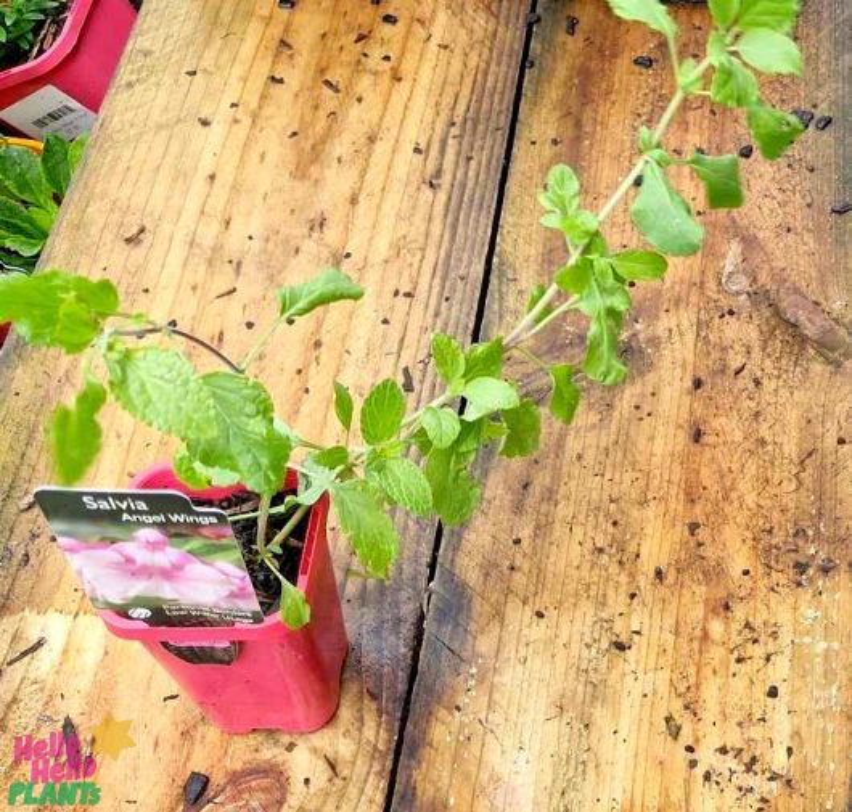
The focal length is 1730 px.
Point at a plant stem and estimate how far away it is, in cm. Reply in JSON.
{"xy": [605, 209], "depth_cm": 53.7}
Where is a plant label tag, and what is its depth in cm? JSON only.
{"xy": [153, 555], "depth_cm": 54.4}
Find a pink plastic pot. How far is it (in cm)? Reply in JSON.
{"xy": [264, 648], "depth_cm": 59.7}
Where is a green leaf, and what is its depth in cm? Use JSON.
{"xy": [605, 325], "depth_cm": 54.8}
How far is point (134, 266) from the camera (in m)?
0.769
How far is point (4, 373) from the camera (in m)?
0.747
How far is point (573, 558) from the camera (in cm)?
68.4
